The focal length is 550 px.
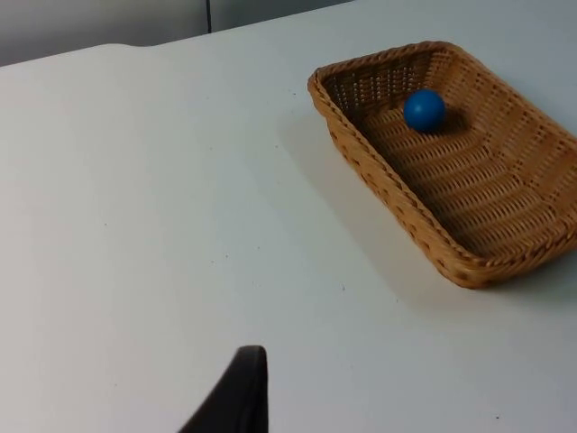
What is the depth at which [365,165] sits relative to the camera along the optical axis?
1.788ft

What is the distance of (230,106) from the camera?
66.3 centimetres

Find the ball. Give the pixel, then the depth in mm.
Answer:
(424,108), 614 mm

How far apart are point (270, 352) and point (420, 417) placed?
12.4cm

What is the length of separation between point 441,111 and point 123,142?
0.35 metres

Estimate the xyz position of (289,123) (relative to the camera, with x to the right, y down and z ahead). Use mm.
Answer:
(-2, -121, 647)

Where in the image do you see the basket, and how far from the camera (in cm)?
[362, 156], 53.6 cm

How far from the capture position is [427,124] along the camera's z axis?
619 mm

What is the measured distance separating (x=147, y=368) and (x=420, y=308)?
232 mm

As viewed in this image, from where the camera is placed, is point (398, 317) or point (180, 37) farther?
point (180, 37)

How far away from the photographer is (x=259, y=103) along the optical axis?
26.41 inches

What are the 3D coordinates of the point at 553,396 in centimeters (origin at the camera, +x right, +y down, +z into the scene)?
(20.0, 13.0, 42.8)

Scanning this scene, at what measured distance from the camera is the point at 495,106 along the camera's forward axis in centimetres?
60.6

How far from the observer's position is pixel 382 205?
1.837ft

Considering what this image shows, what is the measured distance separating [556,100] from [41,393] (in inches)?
25.47

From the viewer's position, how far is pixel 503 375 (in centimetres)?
43.8

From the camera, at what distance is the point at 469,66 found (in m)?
0.63

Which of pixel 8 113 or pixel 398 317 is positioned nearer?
pixel 398 317
